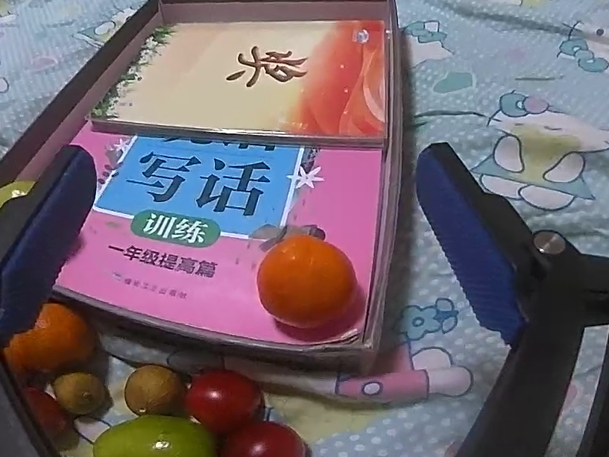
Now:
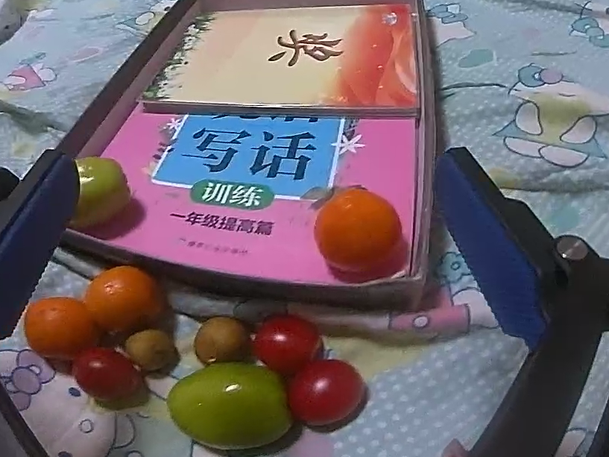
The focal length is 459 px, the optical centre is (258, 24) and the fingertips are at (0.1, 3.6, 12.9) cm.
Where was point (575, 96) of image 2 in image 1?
[563, 130]
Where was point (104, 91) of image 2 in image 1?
[51, 106]
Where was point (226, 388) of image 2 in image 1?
[153, 445]
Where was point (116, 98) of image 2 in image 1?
[64, 114]
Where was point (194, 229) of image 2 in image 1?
[132, 265]
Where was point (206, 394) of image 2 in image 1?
[132, 448]
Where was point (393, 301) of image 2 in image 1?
[342, 364]
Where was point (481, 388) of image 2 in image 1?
out of view
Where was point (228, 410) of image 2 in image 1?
out of view
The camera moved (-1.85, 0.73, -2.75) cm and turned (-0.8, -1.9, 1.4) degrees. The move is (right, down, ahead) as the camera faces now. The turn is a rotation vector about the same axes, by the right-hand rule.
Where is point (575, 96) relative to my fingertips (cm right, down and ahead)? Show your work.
In image 1: (563, 130)
Lens distortion: too large to triangulate
Depth by eye ≈ 23.8 cm
Right of the camera ≈ 20.1 cm
Down from the camera ≈ 4.6 cm
Offset = (right, down, depth) − fingertips = (20.1, 4.6, 23.8) − (0.1, 3.6, 12.9) = (20.0, 1.0, 10.9) cm
If I closed now, would that point be between the fingertips? no
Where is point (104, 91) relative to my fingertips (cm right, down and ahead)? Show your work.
In image 1: (51, 106)
Lens distortion: too large to triangulate
Depth by eye ≈ 32.5 cm
Right of the camera ≈ -11.5 cm
Down from the camera ≈ 5.0 cm
Offset = (right, down, depth) − fingertips = (-11.5, 5.0, 32.5) − (0.1, 3.6, 12.9) = (-11.6, 1.4, 19.6) cm
If I closed now, would that point be between the fingertips? no
